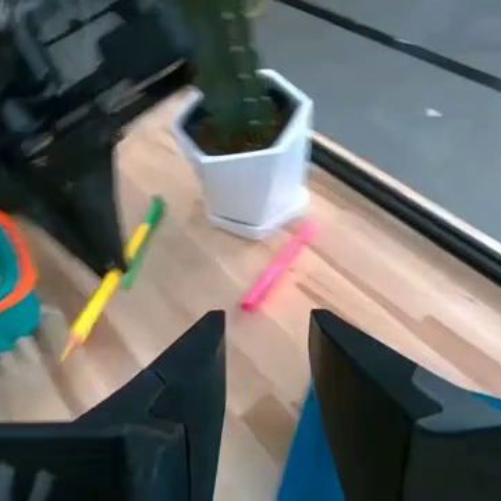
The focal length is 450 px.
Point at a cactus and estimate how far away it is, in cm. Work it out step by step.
Position in the image: (238, 105)
Edge pixels: (197, 78), (257, 66)
Span in the image = √((257 − 197)² + (78 − 66)²) = 61 px
True span ≈ 5.5 cm
Depth = focal length × true span ÷ span in the image = 450 × 5.5 ÷ 61 = 40.6 cm
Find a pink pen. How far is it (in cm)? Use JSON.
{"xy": [253, 298], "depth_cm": 48.3}
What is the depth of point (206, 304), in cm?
50.5
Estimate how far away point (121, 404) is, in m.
0.062
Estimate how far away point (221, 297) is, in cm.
50.5
